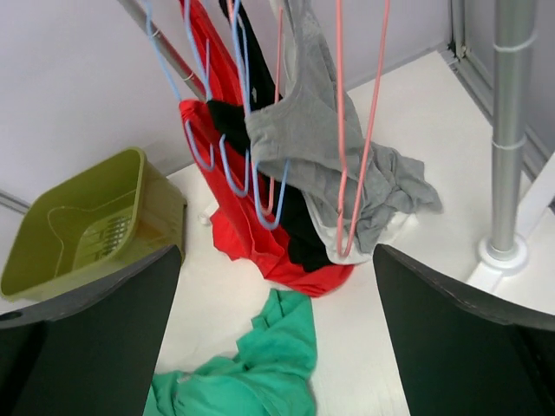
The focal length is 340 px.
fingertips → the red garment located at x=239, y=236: 40 cm
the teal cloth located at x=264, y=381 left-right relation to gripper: left
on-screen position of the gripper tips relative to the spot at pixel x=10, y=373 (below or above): above
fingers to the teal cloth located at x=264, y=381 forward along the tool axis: 3 cm
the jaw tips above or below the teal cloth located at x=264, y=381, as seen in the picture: above
